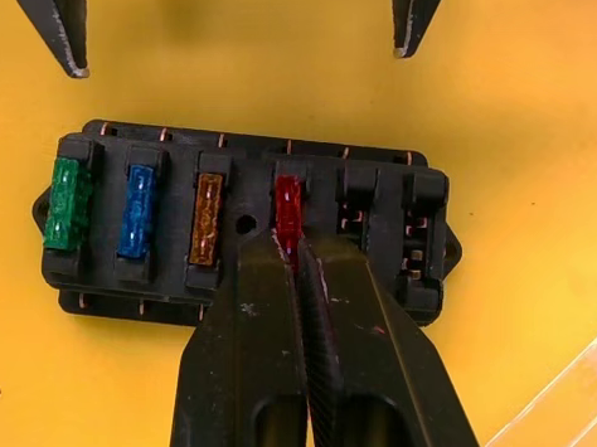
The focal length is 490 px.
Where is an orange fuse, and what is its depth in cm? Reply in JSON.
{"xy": [207, 218], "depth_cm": 11.5}
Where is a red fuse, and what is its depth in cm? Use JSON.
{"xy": [286, 205], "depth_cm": 11.1}
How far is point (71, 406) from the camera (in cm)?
13.2
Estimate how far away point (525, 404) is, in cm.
12.9
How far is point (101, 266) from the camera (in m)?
0.117
